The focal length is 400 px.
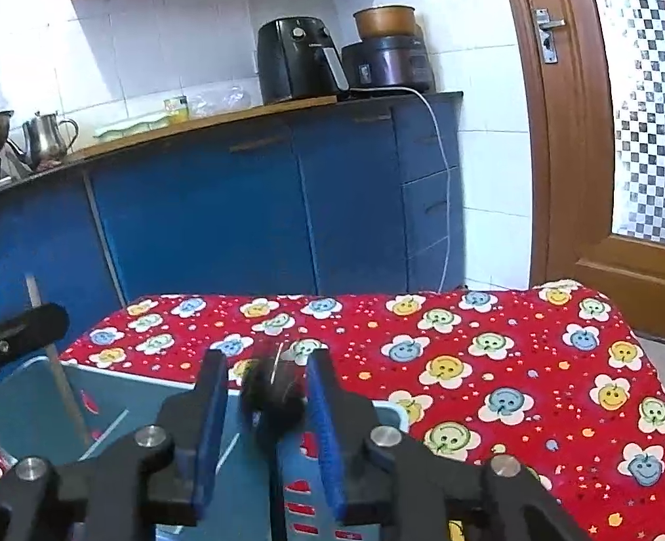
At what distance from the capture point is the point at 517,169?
1.282m

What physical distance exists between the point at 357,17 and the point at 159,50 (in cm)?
69.7

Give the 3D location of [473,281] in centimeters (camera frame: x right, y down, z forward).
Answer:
(58.4, 4.9, 159.3)

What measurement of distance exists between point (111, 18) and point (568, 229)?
1630 millimetres

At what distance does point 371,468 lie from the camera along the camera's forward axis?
75 mm

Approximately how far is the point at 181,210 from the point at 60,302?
29.2 centimetres

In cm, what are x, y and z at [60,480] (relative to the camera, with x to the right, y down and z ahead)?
(-5.3, 4.4, 5.9)

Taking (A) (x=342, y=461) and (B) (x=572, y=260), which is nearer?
(A) (x=342, y=461)

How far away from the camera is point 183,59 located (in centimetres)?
111.2

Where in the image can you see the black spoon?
[273, 394]

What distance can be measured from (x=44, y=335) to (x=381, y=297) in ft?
1.076

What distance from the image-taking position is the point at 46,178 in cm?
53.5

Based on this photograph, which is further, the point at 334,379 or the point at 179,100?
the point at 179,100

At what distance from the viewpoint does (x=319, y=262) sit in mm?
1020

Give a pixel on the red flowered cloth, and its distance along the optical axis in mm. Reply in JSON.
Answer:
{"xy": [526, 368], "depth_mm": 281}

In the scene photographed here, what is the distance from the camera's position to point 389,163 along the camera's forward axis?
113.6cm

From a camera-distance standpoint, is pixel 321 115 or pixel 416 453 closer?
pixel 416 453

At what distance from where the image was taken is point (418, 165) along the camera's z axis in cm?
123.5

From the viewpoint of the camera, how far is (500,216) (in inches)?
55.18
